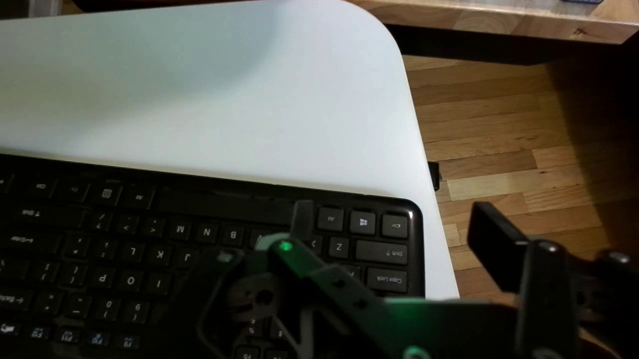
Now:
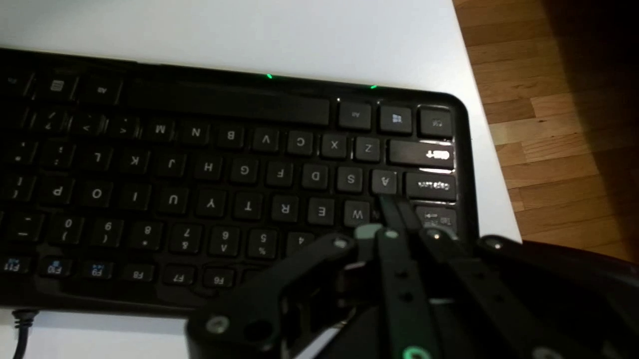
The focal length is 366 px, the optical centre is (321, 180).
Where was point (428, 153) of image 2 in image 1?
[387, 252]
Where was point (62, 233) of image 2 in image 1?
[104, 311]
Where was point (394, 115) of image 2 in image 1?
[361, 220]
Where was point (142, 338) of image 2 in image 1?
out of view
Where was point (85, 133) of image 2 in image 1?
[125, 232]
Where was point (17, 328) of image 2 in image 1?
out of view
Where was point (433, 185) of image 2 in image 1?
[388, 279]
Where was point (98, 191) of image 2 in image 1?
[131, 279]
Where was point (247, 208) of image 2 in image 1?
hidden
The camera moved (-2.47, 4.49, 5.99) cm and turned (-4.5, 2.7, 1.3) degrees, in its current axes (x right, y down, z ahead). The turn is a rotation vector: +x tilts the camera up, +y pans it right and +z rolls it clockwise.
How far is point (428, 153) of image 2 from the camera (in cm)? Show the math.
In image 1: (387, 252)
Lens distortion: small
Corrected for the turn = (387, 252) rotated by (4.5, -2.7, -1.3) degrees = (370, 221)
Disparity in y = 221 − 153 = 68 px
Pixels from centre = 221 − 180 = 41 px
Depth = (focal length × move down − pixels from centre × move ahead) ÷ disparity = (366 × 4.49 − 41 × 5.99) ÷ 68 = (1643.34 − 245.59) ÷ 68 = 1397.75 ÷ 68 = 20.6 cm
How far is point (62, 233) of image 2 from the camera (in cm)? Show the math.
In image 1: (104, 311)
Lens distortion: small
Corrected for the turn = (104, 311) rotated by (4.5, -2.7, -1.3) degrees = (89, 288)
Disparity in y = 288 − 233 = 55 px
Pixels from centre = 288 − 180 = 108 px
Depth = (focal length × move down − pixels from centre × move ahead) ÷ disparity = (366 × 4.49 − 108 × 5.99) ÷ 55 = (1643.34 − 646.92) ÷ 55 = 996.42 ÷ 55 = 18.1 cm
